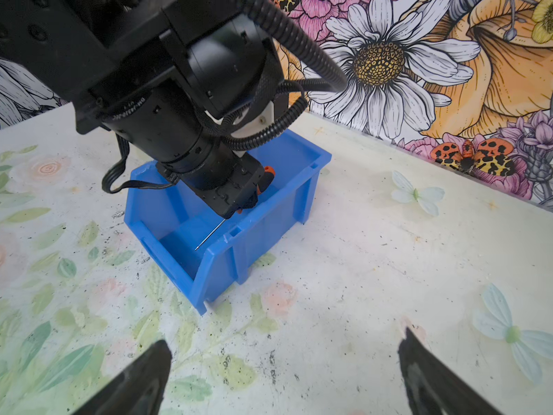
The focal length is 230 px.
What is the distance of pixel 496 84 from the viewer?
39.9 centimetres

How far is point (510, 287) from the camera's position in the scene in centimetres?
32.6

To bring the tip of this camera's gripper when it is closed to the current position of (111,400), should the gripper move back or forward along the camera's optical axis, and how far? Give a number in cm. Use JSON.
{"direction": "back", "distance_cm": 2.8}

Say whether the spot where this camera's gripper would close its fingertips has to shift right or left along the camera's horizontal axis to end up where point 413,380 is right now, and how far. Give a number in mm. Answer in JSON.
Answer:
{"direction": "right", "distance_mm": 45}

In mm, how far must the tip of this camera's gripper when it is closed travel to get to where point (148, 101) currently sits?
151

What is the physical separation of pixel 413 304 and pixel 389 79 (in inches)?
16.59

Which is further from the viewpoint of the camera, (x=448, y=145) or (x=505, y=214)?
(x=448, y=145)

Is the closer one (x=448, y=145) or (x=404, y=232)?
(x=404, y=232)

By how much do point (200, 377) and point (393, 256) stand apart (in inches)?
11.85

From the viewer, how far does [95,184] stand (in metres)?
0.42

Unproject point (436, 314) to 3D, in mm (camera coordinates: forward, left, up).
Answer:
(298, -216, -136)

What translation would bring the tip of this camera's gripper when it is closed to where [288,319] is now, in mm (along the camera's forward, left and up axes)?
(196, -13, -79)

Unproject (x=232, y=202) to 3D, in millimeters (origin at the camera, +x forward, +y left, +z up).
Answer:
(236, 44, 3)

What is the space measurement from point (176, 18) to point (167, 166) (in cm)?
10.2

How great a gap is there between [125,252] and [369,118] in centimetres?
55.9

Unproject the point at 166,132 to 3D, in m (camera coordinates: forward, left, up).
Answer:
(0.168, 0.077, 0.048)

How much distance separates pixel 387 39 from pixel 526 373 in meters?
0.54

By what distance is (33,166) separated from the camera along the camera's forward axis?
0.44 m

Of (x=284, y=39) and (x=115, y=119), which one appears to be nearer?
(x=284, y=39)

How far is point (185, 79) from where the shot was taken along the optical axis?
0.480 feet

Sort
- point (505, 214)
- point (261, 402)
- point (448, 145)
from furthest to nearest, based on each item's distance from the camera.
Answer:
point (448, 145) > point (505, 214) > point (261, 402)

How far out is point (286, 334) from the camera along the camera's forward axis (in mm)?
277

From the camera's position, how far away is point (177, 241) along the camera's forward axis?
0.35m

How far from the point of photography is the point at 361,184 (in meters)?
0.45

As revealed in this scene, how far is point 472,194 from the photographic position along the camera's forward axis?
0.44 meters

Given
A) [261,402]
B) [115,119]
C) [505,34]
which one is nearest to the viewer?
[115,119]

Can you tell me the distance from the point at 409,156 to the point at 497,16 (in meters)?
0.23
